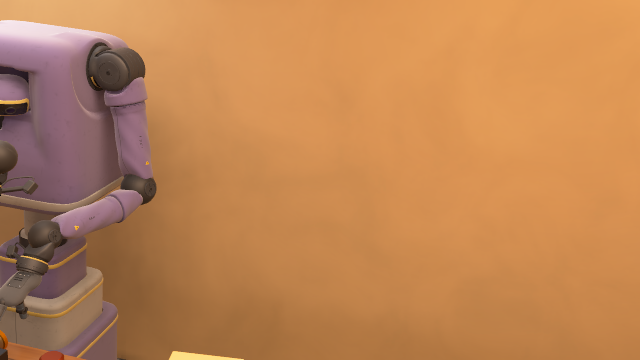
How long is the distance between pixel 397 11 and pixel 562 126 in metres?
0.641

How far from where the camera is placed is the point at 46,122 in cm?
130.9

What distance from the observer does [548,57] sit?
5.583 ft

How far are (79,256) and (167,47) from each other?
759 millimetres

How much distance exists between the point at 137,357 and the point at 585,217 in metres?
1.818

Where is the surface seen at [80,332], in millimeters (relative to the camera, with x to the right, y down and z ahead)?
(-730, 465, 1672)

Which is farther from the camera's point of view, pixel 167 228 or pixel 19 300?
pixel 167 228

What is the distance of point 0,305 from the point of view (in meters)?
1.137

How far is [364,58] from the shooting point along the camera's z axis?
179.9 centimetres

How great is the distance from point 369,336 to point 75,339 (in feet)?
3.359

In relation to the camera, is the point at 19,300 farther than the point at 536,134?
No

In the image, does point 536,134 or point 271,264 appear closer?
point 536,134

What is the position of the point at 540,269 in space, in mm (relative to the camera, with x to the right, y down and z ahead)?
(760, 309, 1891)

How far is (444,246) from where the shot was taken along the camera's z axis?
1.928 meters

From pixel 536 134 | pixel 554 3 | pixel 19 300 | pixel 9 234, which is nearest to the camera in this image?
pixel 19 300

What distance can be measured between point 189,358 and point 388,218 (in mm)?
949

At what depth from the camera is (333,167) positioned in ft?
6.297

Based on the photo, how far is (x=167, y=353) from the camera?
226.2 centimetres

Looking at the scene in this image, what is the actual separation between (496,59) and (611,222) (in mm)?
662

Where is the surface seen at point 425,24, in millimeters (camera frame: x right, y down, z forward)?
(334, -492, 1737)

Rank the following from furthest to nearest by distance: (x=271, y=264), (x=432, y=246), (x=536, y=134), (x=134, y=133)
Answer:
(x=271, y=264)
(x=432, y=246)
(x=536, y=134)
(x=134, y=133)

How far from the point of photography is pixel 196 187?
79.99 inches

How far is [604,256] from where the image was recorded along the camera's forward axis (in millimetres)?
1841
